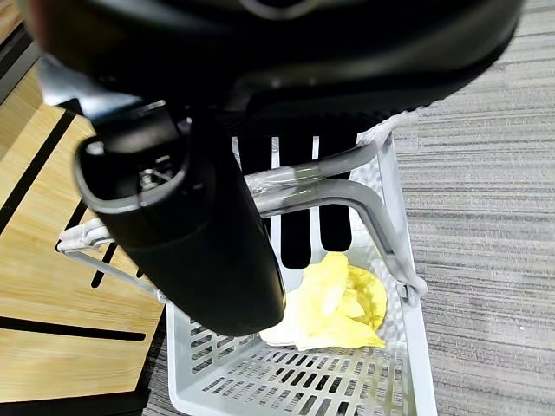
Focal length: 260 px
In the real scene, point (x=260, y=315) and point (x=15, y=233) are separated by four hundred ninety-nine millimetres, point to point.
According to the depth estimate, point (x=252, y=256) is seventy-seven millimetres from the camera.
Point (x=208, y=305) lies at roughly eighty-two millimetres from the camera.
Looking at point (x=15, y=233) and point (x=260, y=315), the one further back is point (x=15, y=233).
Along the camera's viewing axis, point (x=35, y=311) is four hundred twenty-two millimetres out.
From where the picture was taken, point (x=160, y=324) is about six hundred sixty-seven millimetres away.
